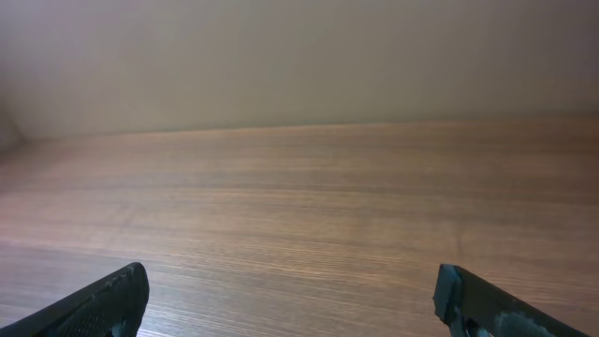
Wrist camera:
The depth of the spot at <396, 21> is 0.517 m.
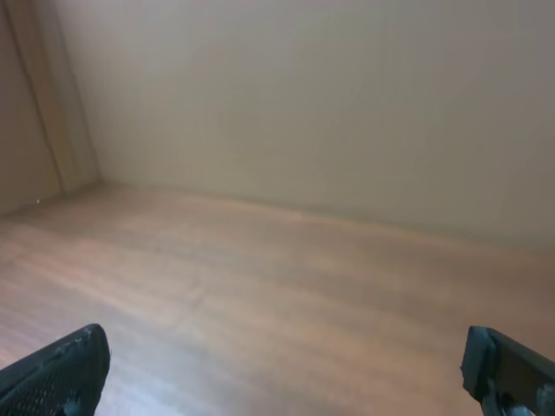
The depth of the spot at <538, 246> is 0.571 m.
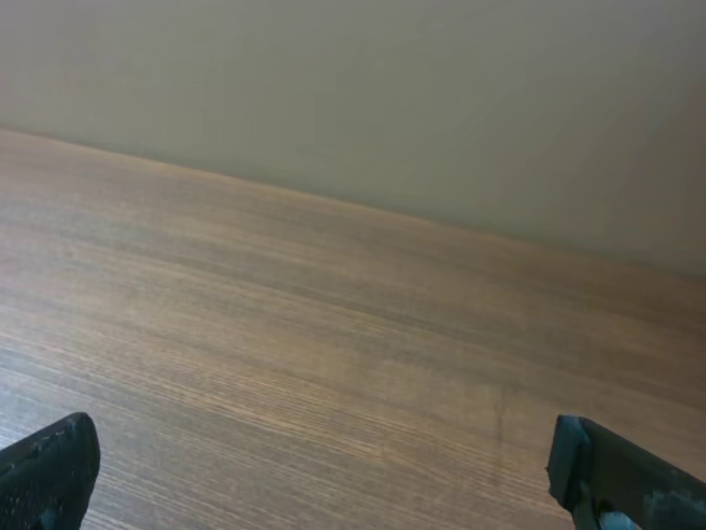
The depth of the spot at <108, 171> is 0.618 m.
